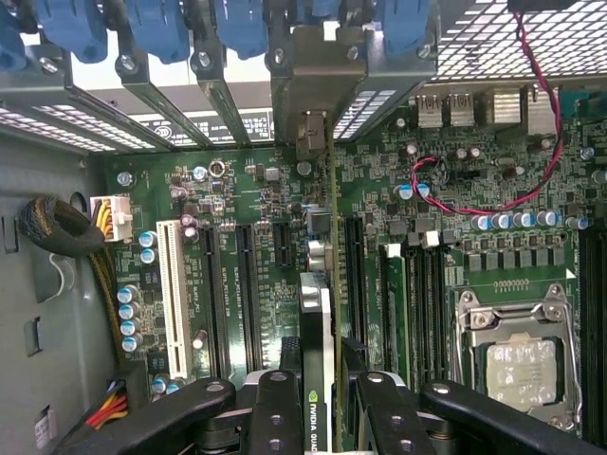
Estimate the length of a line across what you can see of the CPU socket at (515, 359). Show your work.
True size ≈ 7.2 cm
Endpoints: (458, 364), (574, 355)
Apparent size = √((574 − 458)² + (364 − 355)²) = 116 px
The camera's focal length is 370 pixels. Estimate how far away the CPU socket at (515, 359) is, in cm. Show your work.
Distance = focal length × true size ÷ apparent size = 370 × 7.2 ÷ 116 = 23.0 cm
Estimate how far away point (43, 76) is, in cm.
9.9
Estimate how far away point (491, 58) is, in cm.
15.0
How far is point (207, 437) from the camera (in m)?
0.088
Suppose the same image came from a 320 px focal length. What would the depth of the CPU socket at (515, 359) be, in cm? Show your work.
Distance = focal length × true size ÷ apparent size = 320 × 7.2 ÷ 116 = 19.9 cm
